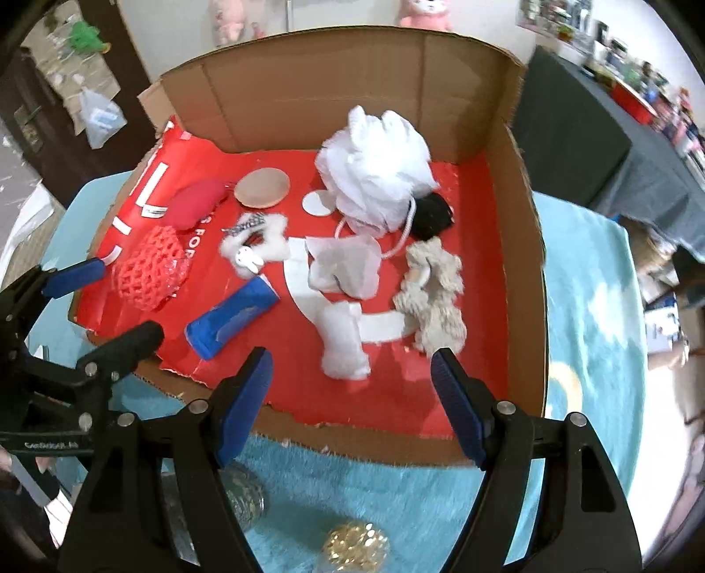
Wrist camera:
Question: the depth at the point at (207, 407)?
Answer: In camera coordinates, the point at (207, 407) has a depth of 2.8 in.

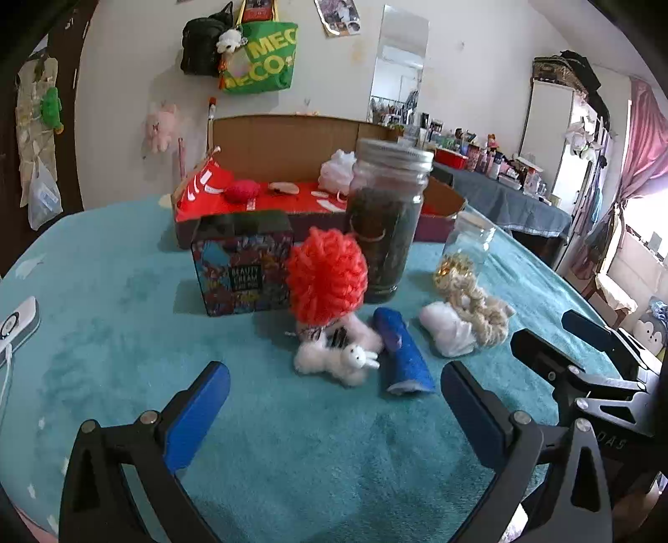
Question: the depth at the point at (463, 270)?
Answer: In camera coordinates, the point at (463, 270) has a depth of 8.7 in.

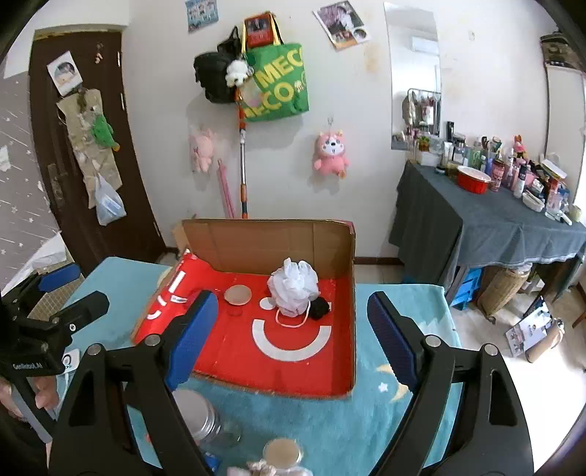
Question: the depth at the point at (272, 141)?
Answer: In camera coordinates, the point at (272, 141) has a depth of 47.1 in.

